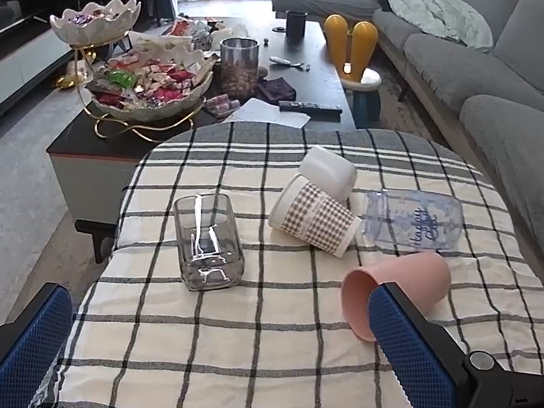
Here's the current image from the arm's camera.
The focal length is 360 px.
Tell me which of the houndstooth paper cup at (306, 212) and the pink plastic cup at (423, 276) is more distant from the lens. The houndstooth paper cup.
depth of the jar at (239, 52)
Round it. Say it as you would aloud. Eighty-three centimetres.
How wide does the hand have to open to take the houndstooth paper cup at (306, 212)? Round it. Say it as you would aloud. Six centimetres.
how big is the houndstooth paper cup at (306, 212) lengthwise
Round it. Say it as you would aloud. Nine centimetres.
